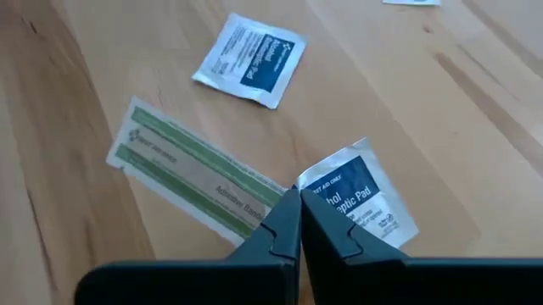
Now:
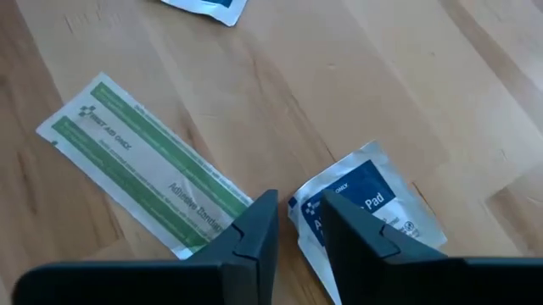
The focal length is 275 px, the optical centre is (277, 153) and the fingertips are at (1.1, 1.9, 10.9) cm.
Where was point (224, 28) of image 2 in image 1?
[267, 111]
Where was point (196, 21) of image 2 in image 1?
[243, 105]
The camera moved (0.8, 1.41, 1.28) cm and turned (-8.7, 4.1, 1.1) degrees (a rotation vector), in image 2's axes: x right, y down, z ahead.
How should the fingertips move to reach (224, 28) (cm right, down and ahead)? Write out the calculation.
Same point in image 1: (267, 111)
Lens distortion: small
Corrected for the turn = (267, 111) rotated by (8.7, -4.1, -1.1) degrees = (245, 67)
Parallax in y = 67 - 28 = 39 px
Pixels from centre = 67 - 153 = -86 px
Depth = (focal length · move down - pixels from centre · move ahead) / parallax = (275 · 1.41 - (-86) · 1.28) / 39 = (387.75 - (-110.08)) / 39 = 497.83 / 39 = 12.8 cm
Right of the camera = (x - centre x) · depth / focal length = (224 - 277) · 12.8 / 275 = -2.5 cm
Down from the camera = (y - centre y) · depth / focal length = (28 - 153) · 12.8 / 275 = -5.8 cm
Offset = (right, down, depth) - fingertips = (-2.5, -5.8, 12.8) - (1.1, 1.9, 10.9) = (-3.6, -7.7, 1.9) cm
Would closing now pinch that exact spot? no
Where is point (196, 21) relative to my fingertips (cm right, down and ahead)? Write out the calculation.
Same point in image 1: (243, 105)
Lens distortion: small
Corrected for the turn = (243, 105) rotated by (8.7, -4.1, -1.1) degrees = (220, 60)
Parallax in y = 60 - 21 = 39 px
Pixels from centre = 60 - 153 = -93 px
Depth = (focal length · move down - pixels from centre · move ahead) / parallax = (275 · 1.41 - (-93) · 1.28) / 39 = (387.75 - (-119.04)) / 39 = 506.79 / 39 = 13.0 cm
Right of the camera = (x - centre x) · depth / focal length = (196 - 277) · 13.0 / 275 = -3.8 cm
Down from the camera = (y - centre y) · depth / focal length = (21 - 153) · 13.0 / 275 = -6.2 cm
Offset = (right, down, depth) - fingertips = (-3.8, -6.2, 13.0) - (1.1, 1.9, 10.9) = (-4.9, -8.1, 2.1) cm
Would closing now pinch that exact spot? no
